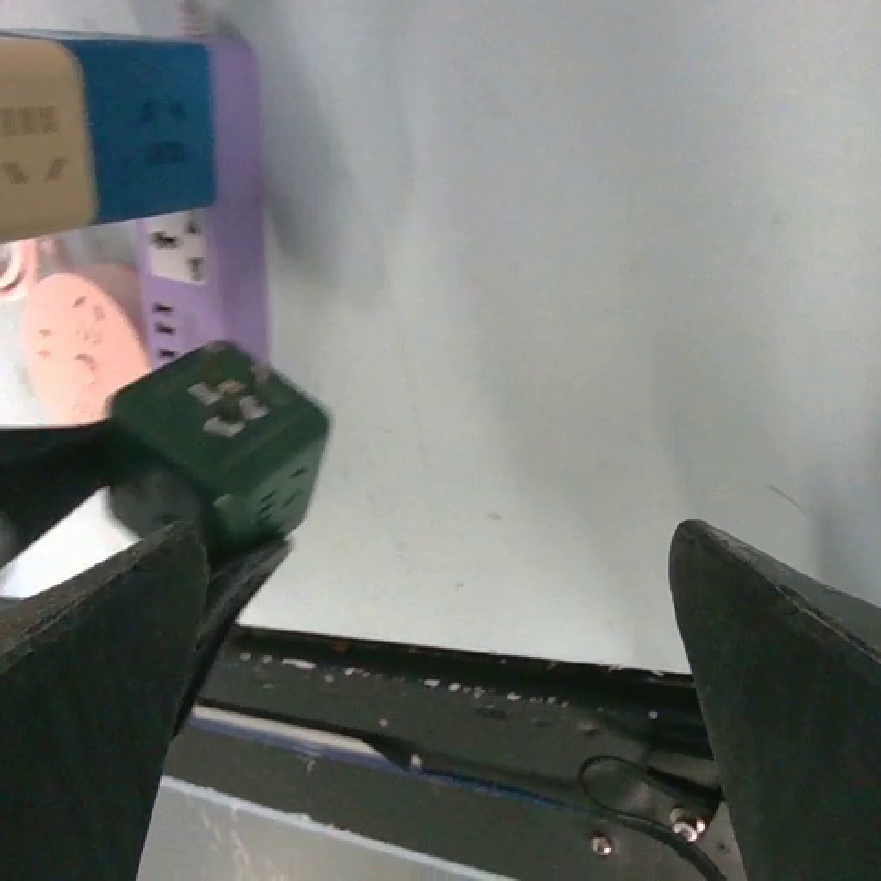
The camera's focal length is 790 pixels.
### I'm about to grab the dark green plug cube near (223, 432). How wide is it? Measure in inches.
2.8

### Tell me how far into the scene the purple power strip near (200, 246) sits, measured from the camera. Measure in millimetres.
333

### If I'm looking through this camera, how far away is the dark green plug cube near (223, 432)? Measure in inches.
9.8

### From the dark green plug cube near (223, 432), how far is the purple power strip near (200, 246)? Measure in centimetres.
12.1

